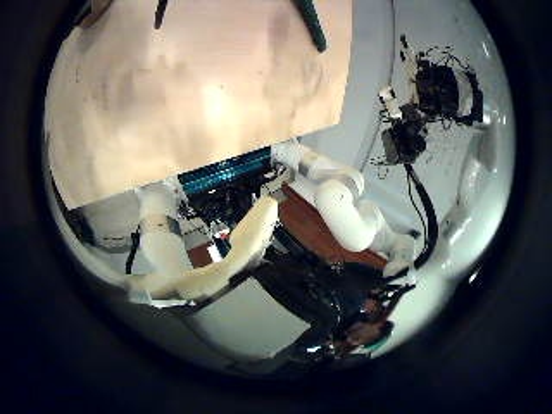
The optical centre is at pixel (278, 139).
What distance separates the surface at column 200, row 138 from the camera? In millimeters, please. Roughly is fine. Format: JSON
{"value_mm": 263}

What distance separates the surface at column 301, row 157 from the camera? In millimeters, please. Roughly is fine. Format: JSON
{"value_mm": 429}

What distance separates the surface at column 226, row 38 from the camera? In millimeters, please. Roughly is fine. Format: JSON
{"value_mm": 213}

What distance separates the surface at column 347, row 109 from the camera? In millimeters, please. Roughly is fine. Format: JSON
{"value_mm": 1033}

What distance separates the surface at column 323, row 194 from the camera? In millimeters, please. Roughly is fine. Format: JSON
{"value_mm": 274}

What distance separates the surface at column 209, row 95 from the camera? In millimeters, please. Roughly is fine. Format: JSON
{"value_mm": 242}

